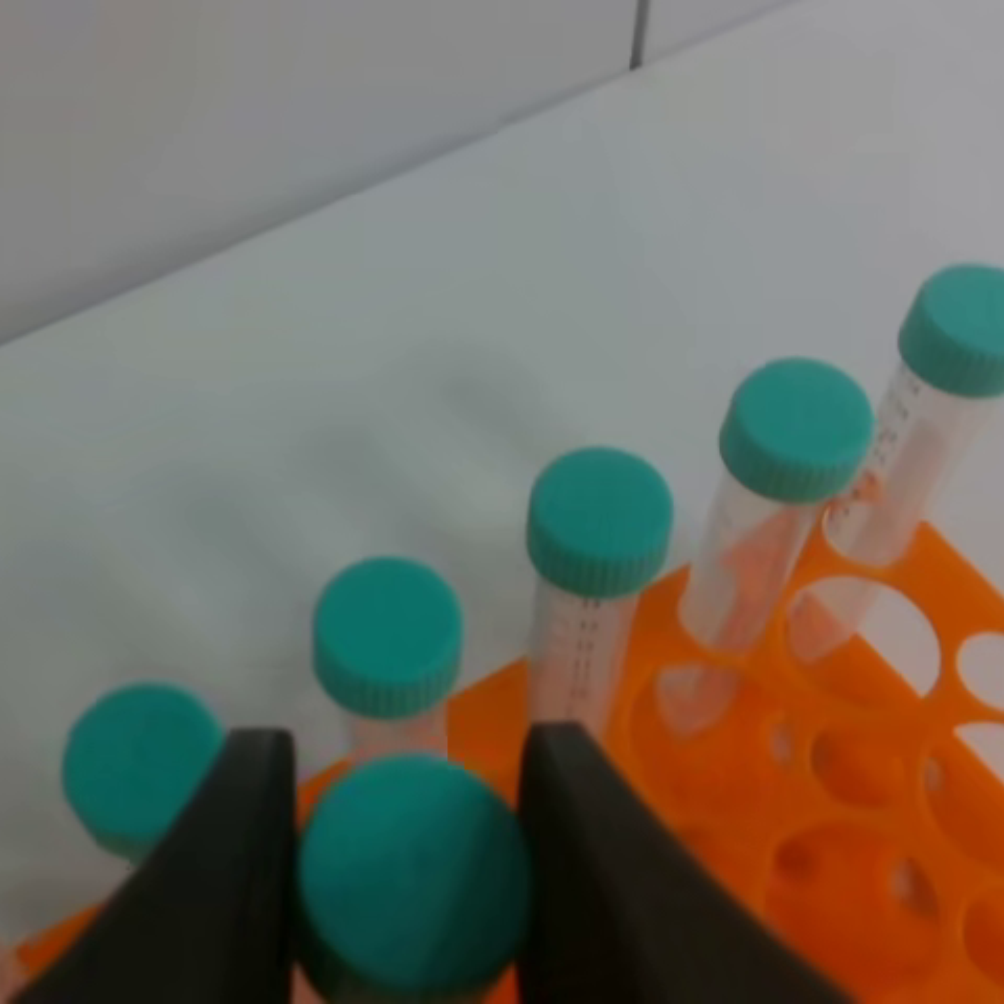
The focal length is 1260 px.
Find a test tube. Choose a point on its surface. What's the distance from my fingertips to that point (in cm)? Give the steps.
Where the fingertips would meet: pixel (409, 818), depth ≈ 12.4 cm
Test tube: pixel (411, 866), depth ≈ 10.4 cm
Forward = object depth − fingertip depth = 10.4 − 12.4 = -2.0 cm
Right of the fingertips ≈ 0.0 cm
Down from the fingertips ≈ -0.1 cm
Straight-line distance = √(forward² + right² + down²) = √((-2.0)² + 0.0² + (-0.1)²) = 2.0 cm
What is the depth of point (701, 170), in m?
0.404
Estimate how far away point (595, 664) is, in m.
0.206
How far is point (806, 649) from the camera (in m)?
0.256
